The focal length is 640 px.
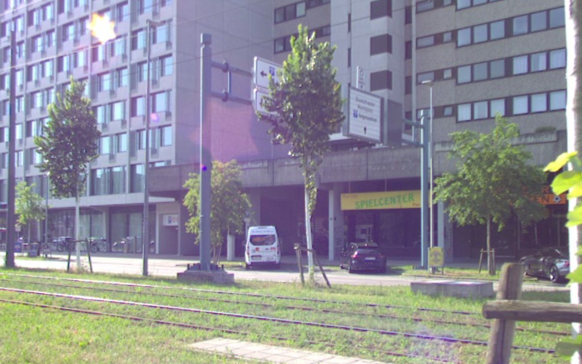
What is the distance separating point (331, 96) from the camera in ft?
60.0

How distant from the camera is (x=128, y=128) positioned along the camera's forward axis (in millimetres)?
54374

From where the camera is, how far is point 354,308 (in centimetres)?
1218

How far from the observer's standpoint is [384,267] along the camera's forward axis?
3124 cm

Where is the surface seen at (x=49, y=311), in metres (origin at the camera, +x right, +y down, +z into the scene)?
(-4.42, 2.30, 11.39)

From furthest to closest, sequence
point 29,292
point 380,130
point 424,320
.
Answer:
point 380,130 → point 29,292 → point 424,320

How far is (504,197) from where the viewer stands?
98.1ft

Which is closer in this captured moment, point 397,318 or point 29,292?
point 397,318

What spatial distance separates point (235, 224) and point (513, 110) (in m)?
22.0

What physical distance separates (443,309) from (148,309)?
18.0 ft

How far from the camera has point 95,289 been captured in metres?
16.5

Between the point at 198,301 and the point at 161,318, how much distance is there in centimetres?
259

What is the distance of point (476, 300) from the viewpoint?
14.0 m

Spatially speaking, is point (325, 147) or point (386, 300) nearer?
point (386, 300)

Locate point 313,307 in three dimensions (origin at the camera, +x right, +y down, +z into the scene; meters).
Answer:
(0.44, 2.42, 12.65)

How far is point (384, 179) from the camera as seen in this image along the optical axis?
3769cm

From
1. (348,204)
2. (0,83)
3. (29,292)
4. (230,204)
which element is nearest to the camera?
(29,292)

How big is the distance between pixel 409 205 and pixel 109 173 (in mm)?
29337

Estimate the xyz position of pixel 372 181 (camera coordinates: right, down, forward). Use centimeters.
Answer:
(472, 0, 3809)

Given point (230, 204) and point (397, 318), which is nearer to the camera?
point (397, 318)

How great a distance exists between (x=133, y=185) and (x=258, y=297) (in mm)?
41905

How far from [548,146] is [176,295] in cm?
2351

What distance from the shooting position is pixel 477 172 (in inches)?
1199
